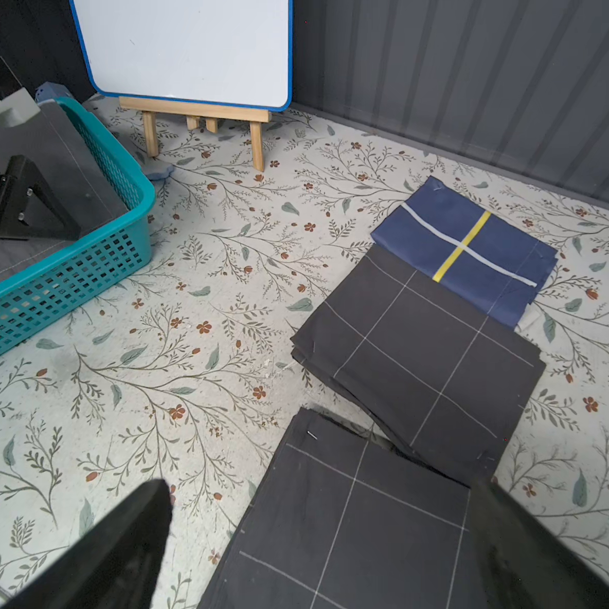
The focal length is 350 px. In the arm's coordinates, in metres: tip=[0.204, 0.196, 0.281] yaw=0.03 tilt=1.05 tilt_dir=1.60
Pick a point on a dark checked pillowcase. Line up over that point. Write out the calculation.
Dark checked pillowcase: at (439, 371)
Going straight down, the gripper lands at: (321, 535)
Gap right in the picture ≈ 0.127 m
Gap up in the picture ≈ 0.143 m
Picture right, in the arm's axes = (cos(yaw), sin(yaw)) = (cos(0.03), sin(0.03)) = (1.000, 0.030)
Picture up, in the arm's axes = (-sin(yaw), cos(yaw)) = (-0.030, 1.000)
Move = gap right · picture right + gap up · picture up = 0.127 · (1.000, 0.030) + 0.143 · (-0.030, 1.000) = (0.123, 0.147) m
Goal = tip + move = (0.204, 0.196) + (0.123, 0.147) = (0.327, 0.343) m
Distance to move = √(0.123² + 0.147²) = 0.192 m
Lined up to begin with (within 0.02 m)? 0.192 ≥ 0.02, so no
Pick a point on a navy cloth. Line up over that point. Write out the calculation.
Navy cloth: at (501, 297)
Going straight down, the gripper lands at: (321, 535)
Gap right in the picture ≈ 0.217 m
Gap up in the picture ≈ 0.232 m
Picture right, in the arm's axes = (cos(yaw), sin(yaw)) = (cos(0.03), sin(0.03)) = (1.000, 0.030)
Picture up, in the arm's axes = (-sin(yaw), cos(yaw)) = (-0.030, 1.000)
Move = gap right · picture right + gap up · picture up = 0.217 · (1.000, 0.030) + 0.232 · (-0.030, 1.000) = (0.210, 0.239) m
Goal = tip + move = (0.204, 0.196) + (0.210, 0.239) = (0.414, 0.435) m
Distance to move = √(0.210² + 0.239²) = 0.318 m
Lined up to begin with (within 0.02 m)? 0.318 ≥ 0.02, so no
